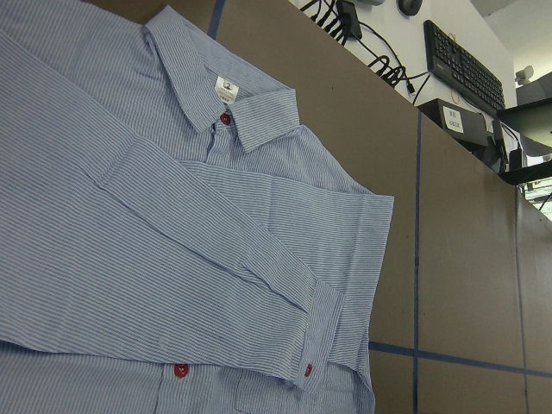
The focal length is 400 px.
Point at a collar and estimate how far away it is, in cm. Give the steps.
Location: (263, 116)
Edge pixels: (156, 50), (281, 134)
Span in pixels = sqrt((281 - 156)**2 + (134 - 50)**2) = 151 px
Real span ~ 15.3 cm
Distance from the camera = focal length * real span / span in pixels = 400 * 15.3 / 151 = 40.5 cm
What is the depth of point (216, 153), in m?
0.397
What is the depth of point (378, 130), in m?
0.603
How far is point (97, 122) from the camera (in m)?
0.327
